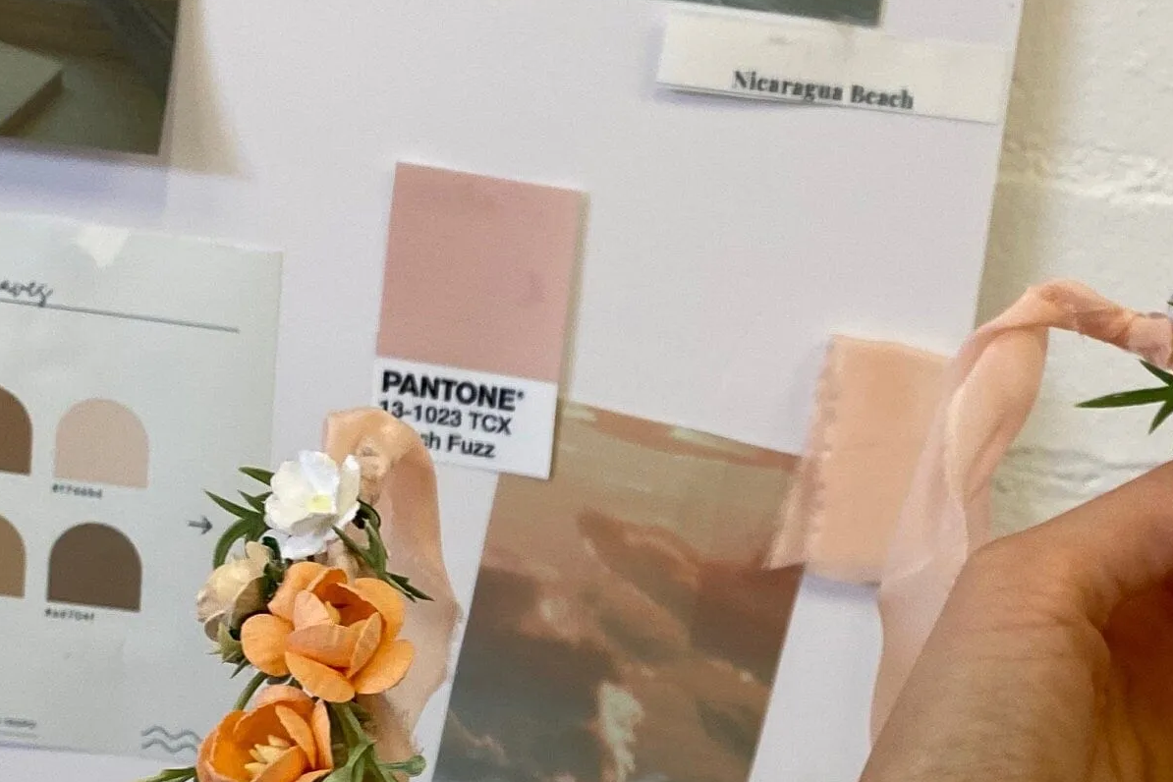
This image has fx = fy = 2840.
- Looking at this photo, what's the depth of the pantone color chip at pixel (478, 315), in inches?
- Approximately 23.4 in.
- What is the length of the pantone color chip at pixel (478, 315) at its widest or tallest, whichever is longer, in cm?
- Approximately 6.1 cm.
